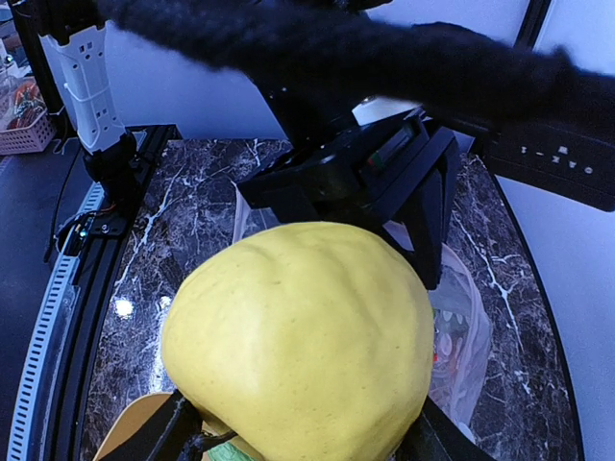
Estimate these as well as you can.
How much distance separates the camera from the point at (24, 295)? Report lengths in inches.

16.0in

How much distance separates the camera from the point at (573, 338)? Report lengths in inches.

15.5in

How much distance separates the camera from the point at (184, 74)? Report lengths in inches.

23.3in

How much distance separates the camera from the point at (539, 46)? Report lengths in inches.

18.2in

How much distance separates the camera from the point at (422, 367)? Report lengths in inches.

2.8in

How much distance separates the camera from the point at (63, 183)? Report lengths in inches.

21.1in

